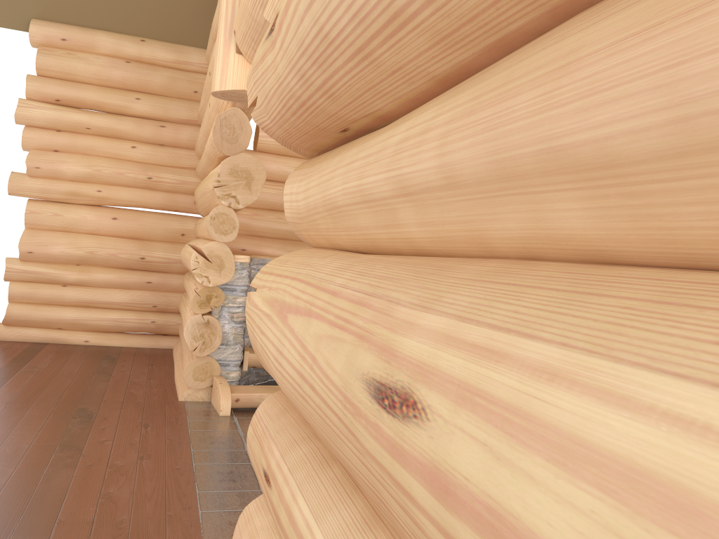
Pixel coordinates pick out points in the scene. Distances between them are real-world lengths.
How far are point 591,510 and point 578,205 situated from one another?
0.37m

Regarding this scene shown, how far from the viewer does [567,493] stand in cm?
42

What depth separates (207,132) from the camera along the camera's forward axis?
6.92 m

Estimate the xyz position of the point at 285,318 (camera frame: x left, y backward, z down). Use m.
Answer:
(0.17, -1.44, 0.11)

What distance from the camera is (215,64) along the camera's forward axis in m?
4.07

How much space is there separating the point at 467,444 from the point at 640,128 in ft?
1.04

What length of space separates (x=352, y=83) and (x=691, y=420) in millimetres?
1162

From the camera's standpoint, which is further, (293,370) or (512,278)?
(293,370)

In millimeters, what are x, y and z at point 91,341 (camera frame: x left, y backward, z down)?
(3779, -8785, 1015)

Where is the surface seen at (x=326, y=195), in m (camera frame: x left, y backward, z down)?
(0.08, -1.58, -0.19)

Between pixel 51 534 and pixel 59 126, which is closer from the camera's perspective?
pixel 51 534

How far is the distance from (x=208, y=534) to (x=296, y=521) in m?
2.48

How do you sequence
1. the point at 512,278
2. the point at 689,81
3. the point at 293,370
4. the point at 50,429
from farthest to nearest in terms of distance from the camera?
the point at 50,429
the point at 293,370
the point at 512,278
the point at 689,81

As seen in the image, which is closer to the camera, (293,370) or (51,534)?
(293,370)

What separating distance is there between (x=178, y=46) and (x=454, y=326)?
9237 mm

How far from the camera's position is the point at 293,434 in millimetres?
1596

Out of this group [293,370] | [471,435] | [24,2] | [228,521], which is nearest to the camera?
[471,435]

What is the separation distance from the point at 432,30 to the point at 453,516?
0.75 metres

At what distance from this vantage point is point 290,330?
4.42 ft

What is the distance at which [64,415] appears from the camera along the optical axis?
5391 mm

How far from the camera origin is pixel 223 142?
218 inches

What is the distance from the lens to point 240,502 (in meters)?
3.92

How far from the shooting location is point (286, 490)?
1.40 meters
